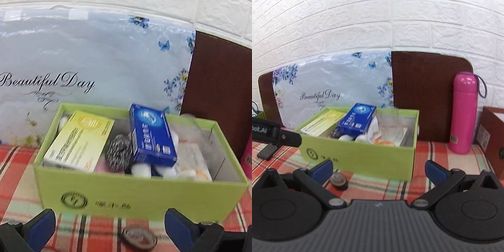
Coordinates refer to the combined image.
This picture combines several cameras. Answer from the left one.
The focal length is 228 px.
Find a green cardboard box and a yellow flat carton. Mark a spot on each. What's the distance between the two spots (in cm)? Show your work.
Green cardboard box: pixel (143, 198), depth ~ 28.0 cm
Yellow flat carton: pixel (79, 141), depth ~ 30.6 cm
Difference in the image plane ~ 11.1 cm
Depth difference = 30.6 - 28.0 = 2.6 cm
Straight-line distance = sqrt(difference in the image plane**2 + depth difference**2) = sqrt(11.1**2 + 2.6**2) = 11.4 cm
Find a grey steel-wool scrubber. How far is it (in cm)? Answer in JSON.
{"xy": [118, 150], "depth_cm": 30.4}
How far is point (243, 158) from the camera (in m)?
0.42
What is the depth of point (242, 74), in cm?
34.2
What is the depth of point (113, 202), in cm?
28.9
